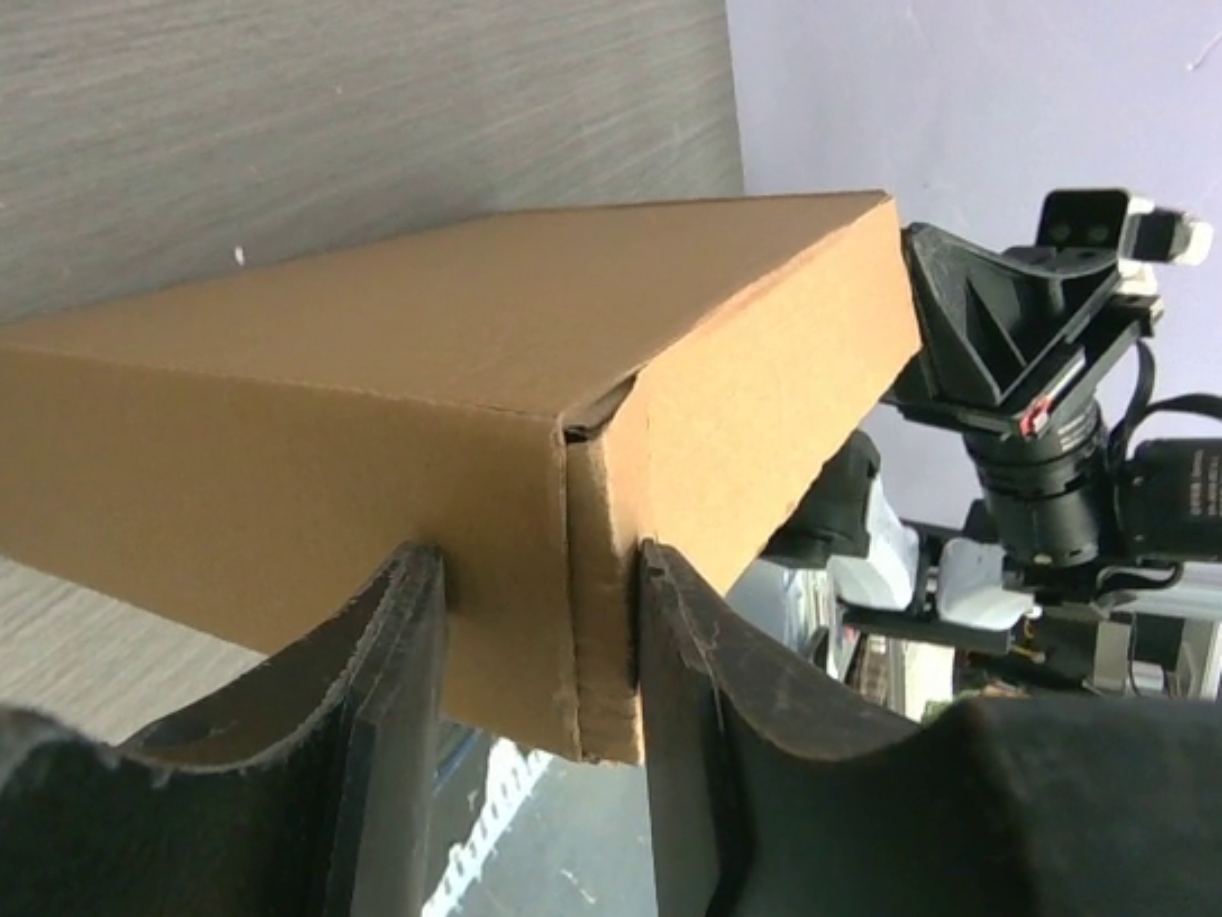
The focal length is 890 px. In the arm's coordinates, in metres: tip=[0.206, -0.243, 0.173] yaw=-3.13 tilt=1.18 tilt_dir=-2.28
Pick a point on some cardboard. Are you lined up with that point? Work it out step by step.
Cardboard: pixel (520, 389)
Where the gripper would land if lowered straight down: (9, 481)
Error right in the image: about -0.013 m, ignoring height (the point only appears right of the landing spot because of the viewpoint)
Error up in the image: about 0.029 m
Image right, in the arm's axes = (cos(yaw), sin(yaw)) = (cos(-3.13), sin(-3.13)) = (-1.000, -0.012)
Image up, in the arm's axes = (-sin(yaw), cos(yaw)) = (0.012, -1.000)
Move = error right * image right + error up * image up = -0.013 * (-1.000, -0.012) + 0.029 * (0.012, -1.000) = (0.013, -0.029) m
Goal = tip + move = (0.206, -0.243) + (0.013, -0.029) = (0.219, -0.272) m
Distance to move = sqrt(0.013^2 + (-0.029)^2) = 0.032 m
Lined up (within 0.02 m)? 0.032 >= 0.02, so no
